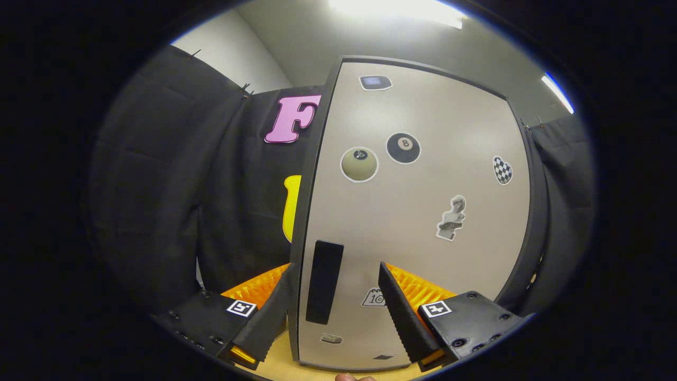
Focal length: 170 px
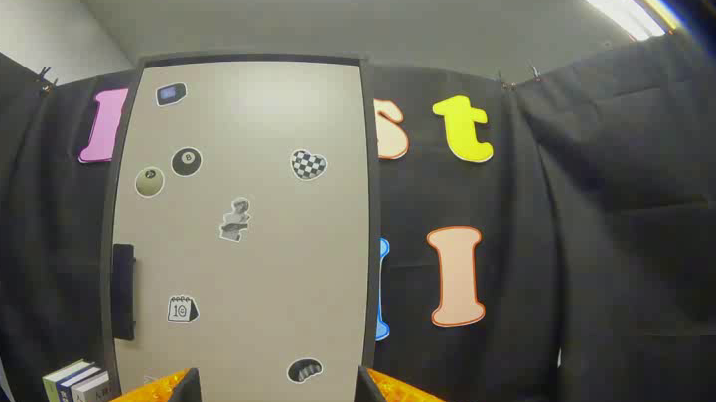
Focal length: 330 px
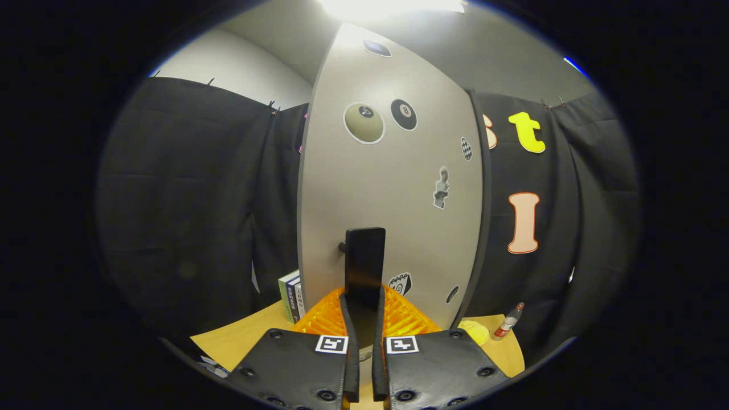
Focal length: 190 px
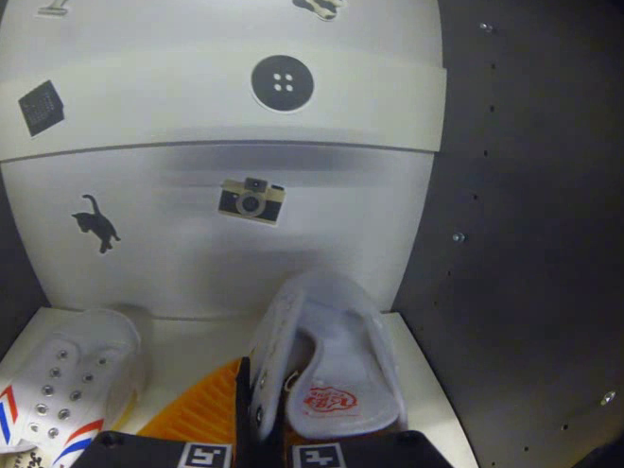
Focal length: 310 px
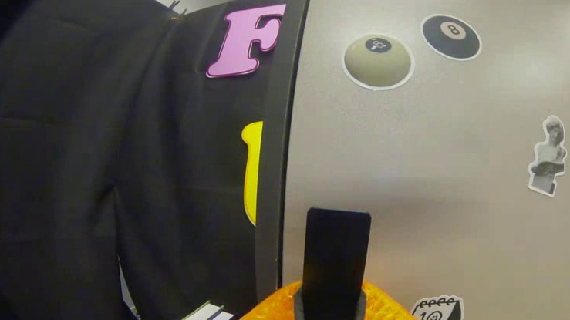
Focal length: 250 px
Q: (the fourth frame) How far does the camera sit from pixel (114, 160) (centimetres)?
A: I'd estimate 16.6 centimeters.
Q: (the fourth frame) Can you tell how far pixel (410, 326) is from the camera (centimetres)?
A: Somewhere near 24.4 centimeters.
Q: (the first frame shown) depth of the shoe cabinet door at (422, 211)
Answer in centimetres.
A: Depth: 19.1 centimeters.
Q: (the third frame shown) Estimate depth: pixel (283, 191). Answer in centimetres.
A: About 77.1 centimeters from the camera.
